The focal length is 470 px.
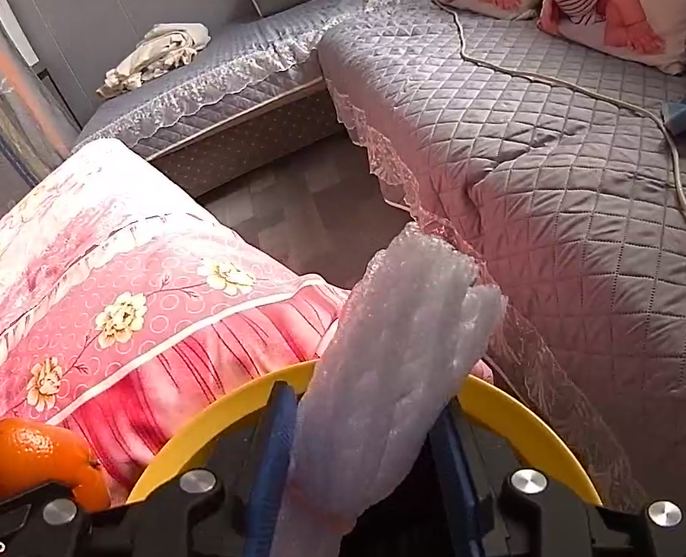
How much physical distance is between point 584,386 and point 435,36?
834 mm

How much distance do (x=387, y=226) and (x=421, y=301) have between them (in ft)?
3.750

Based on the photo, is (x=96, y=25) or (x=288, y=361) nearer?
(x=288, y=361)

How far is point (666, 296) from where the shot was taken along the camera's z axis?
322 mm

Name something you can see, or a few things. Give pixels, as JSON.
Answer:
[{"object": "white foam fruit net", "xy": [403, 358]}]

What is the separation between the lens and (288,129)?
1.506 m

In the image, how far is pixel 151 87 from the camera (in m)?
1.545

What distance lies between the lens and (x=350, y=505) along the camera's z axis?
0.099 meters

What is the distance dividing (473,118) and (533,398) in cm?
38.5

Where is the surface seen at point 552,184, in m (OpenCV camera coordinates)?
(0.227, -0.102, 0.467)

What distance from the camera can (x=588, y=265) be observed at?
38.7 cm

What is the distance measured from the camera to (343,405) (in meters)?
0.095

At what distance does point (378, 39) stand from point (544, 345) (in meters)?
0.843

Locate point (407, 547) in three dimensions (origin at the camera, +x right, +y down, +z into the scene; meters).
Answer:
(0.053, 0.232, 0.354)

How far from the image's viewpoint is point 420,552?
34.1 centimetres

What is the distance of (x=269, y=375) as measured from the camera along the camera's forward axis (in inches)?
10.85

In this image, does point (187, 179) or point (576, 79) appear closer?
point (576, 79)

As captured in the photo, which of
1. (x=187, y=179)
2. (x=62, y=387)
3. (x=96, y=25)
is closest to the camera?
(x=62, y=387)
